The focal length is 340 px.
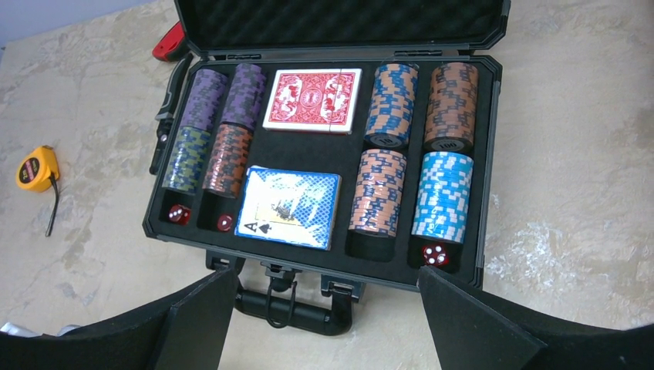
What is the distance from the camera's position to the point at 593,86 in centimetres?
30.6

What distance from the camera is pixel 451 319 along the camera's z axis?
10.6cm

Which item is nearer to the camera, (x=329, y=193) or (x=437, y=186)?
(x=437, y=186)

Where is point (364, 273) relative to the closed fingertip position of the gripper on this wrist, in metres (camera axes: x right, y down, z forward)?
(0.028, 0.033, 0.126)

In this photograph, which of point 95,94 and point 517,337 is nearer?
point 517,337

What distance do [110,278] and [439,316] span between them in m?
0.44

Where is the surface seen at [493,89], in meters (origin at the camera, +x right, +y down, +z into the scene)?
(0.135, -0.084, 0.281)

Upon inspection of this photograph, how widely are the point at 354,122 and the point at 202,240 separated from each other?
18.5 centimetres

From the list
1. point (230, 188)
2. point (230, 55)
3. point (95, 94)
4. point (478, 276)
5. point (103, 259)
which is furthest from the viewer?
point (95, 94)

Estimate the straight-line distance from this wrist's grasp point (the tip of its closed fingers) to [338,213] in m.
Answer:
0.15

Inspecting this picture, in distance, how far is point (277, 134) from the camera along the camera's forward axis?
331 mm

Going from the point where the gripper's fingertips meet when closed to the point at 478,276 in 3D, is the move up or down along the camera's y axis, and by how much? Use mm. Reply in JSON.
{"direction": "down", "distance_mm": 29}

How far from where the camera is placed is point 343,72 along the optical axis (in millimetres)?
321

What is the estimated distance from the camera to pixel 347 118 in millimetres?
306

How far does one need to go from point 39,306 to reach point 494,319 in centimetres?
57.0

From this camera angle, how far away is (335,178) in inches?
11.46

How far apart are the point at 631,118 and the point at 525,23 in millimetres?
135

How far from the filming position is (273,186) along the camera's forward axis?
1.006 ft

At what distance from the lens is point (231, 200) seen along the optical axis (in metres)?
0.34

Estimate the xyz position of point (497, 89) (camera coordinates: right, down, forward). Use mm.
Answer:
(139, -83, 280)

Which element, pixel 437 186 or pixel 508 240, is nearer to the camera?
pixel 437 186

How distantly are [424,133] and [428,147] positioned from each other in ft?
0.04

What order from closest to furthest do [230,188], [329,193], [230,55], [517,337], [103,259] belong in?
[517,337], [329,193], [230,188], [230,55], [103,259]

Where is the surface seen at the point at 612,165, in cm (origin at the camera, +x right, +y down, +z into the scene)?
(24.2, -2.0, 28.6)

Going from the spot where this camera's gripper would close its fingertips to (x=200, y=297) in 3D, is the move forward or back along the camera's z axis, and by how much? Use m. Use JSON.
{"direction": "back", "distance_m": 0.044}

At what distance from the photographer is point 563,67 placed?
0.32m

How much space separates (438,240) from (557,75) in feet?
0.68
